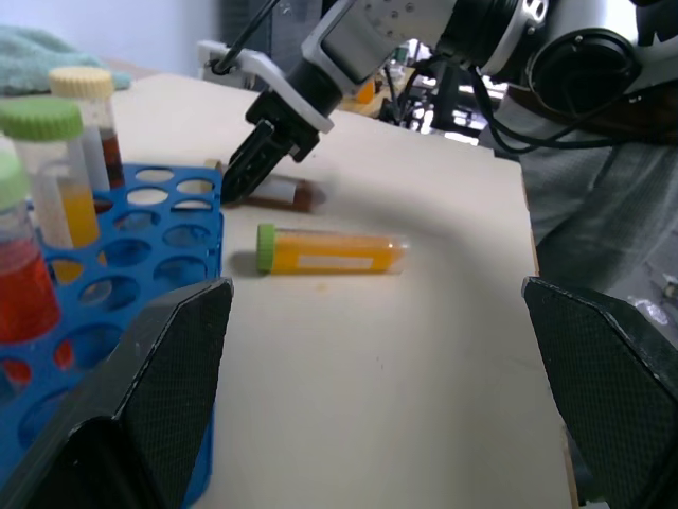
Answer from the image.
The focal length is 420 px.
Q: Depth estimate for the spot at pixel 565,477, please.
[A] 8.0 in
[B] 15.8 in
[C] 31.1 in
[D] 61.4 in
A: [A]
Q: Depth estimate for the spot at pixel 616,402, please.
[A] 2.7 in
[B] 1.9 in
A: [A]
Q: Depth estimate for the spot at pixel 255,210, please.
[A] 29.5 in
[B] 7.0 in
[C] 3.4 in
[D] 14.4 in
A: [D]
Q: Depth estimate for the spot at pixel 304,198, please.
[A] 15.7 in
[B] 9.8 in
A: [A]
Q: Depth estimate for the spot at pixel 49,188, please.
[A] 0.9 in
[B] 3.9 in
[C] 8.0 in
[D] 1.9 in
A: [C]
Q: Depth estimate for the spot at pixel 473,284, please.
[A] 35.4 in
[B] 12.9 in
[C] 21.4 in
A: [B]
